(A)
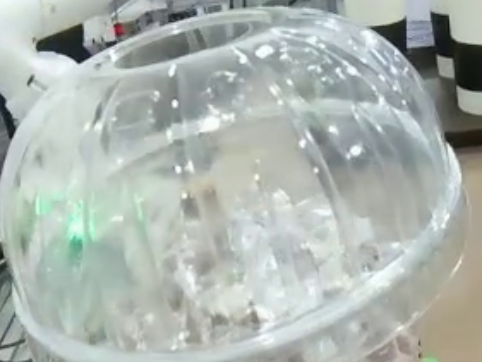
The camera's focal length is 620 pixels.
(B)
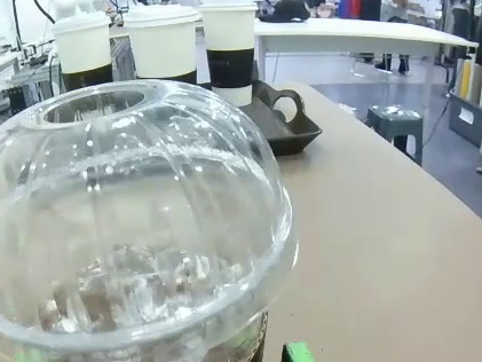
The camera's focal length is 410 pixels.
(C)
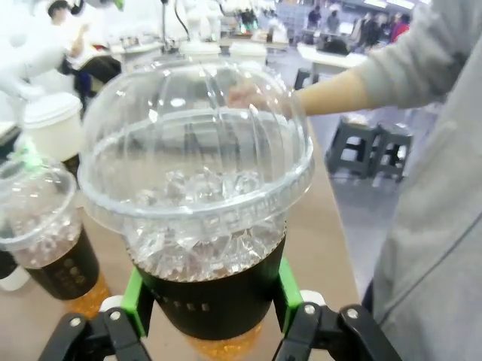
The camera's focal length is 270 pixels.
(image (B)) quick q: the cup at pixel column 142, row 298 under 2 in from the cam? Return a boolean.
False
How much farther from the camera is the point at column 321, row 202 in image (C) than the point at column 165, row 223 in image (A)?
12.6 in
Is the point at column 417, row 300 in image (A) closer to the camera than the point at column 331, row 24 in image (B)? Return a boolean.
True
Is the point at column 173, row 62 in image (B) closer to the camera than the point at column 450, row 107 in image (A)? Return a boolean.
True
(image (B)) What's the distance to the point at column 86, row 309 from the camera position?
~2.7 in
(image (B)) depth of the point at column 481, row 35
~87.3 in
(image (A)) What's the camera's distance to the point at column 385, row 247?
~3.6 in
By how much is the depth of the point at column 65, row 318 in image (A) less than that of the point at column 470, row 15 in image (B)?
127.9 in
